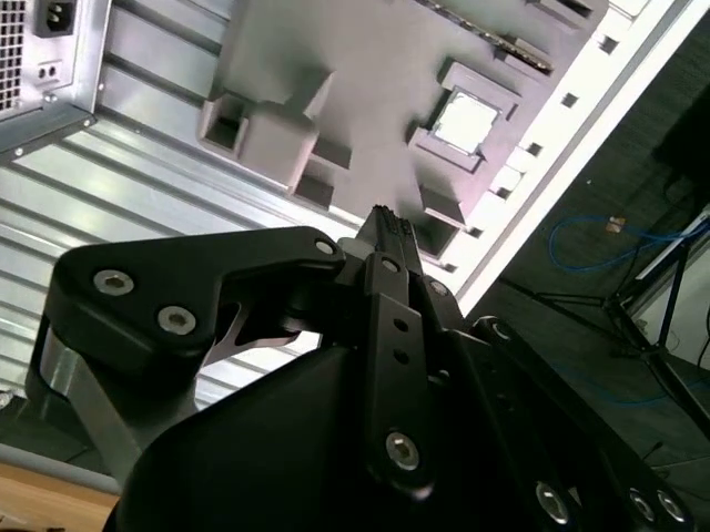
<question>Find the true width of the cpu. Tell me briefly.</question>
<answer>About 3.5cm, judging by the image.</answer>
